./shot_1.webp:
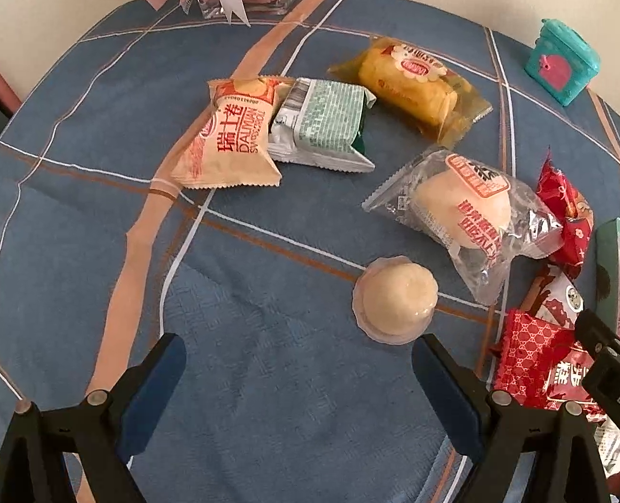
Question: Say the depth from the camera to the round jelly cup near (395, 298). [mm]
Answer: 125 millimetres.

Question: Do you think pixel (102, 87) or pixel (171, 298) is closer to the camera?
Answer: Pixel (171, 298).

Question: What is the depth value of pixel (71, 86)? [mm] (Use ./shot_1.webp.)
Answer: 237 millimetres.

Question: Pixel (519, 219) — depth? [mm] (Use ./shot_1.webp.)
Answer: 116 millimetres.

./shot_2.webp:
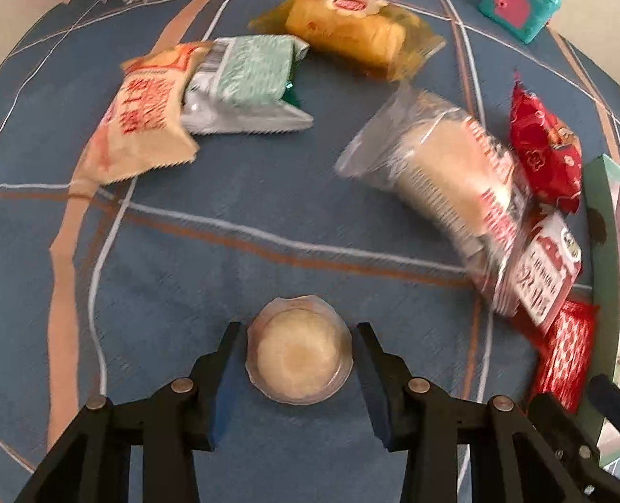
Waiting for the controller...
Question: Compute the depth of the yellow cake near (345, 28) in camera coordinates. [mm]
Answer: 129 millimetres.

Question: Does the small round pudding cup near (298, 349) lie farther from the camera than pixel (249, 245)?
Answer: No.

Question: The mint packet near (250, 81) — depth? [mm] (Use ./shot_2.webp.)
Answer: 125 millimetres.

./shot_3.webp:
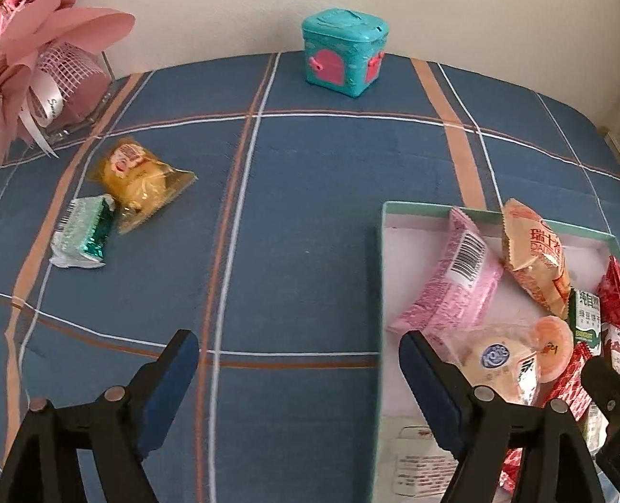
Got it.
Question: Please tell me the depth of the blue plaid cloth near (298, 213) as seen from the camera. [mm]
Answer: 225 millimetres.

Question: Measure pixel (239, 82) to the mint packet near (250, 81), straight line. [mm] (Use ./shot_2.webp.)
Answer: 5 millimetres.

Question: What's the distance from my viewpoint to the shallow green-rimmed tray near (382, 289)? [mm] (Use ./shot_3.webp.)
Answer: 172 millimetres.

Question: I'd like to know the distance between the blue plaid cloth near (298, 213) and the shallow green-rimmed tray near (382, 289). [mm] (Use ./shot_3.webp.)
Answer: 91 millimetres.

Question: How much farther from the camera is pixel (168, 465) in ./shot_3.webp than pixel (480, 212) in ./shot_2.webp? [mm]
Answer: 51 millimetres.

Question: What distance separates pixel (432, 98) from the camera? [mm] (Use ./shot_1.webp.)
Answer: 163 millimetres.

